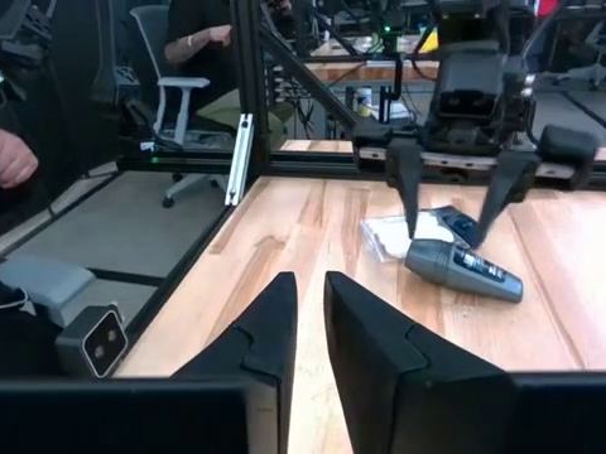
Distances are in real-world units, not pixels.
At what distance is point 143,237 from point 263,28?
5.781 ft

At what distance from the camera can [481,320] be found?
387 millimetres

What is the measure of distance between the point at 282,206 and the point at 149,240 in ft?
5.501

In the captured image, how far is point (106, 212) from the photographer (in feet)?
7.834

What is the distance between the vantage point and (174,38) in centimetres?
196.0

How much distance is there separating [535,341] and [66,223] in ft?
8.167

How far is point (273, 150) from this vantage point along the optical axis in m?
0.723

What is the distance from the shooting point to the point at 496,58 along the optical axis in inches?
12.54

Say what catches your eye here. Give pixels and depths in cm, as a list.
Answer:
- dark grey oval bottle [463, 267]: 39.9 cm

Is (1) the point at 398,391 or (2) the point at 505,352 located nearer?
(1) the point at 398,391

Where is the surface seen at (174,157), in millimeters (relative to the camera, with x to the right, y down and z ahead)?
(-238, -130, 750)

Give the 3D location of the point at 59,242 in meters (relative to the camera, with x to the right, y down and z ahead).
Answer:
(-1.296, 0.084, 2.111)

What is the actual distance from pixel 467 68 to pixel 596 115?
12.852 ft

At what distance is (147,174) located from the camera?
9.458 ft

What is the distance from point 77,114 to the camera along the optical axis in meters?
2.732

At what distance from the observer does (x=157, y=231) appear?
2167mm

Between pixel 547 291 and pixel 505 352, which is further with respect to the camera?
pixel 547 291

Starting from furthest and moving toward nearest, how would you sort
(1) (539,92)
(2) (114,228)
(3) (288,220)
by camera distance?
1. (1) (539,92)
2. (2) (114,228)
3. (3) (288,220)
